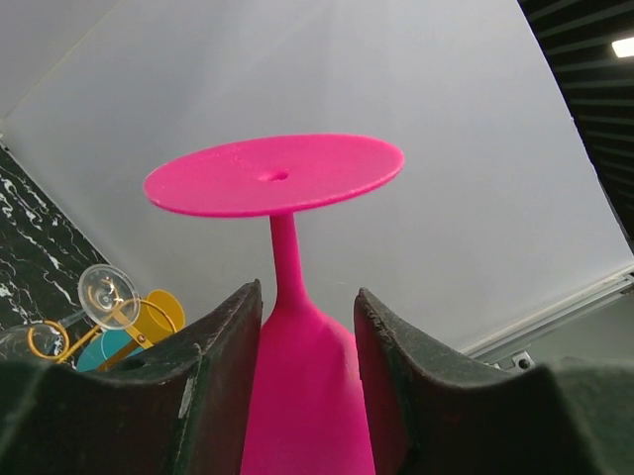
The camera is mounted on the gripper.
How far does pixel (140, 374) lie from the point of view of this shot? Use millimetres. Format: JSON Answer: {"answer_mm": 64}
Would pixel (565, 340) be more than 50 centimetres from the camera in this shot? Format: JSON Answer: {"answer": true}
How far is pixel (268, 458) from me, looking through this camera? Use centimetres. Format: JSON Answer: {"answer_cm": 13.7}
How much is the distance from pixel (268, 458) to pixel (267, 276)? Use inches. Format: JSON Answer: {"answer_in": 29.7}
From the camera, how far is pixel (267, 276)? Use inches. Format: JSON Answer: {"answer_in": 34.9}
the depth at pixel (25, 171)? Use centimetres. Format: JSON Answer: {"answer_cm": 81.7}
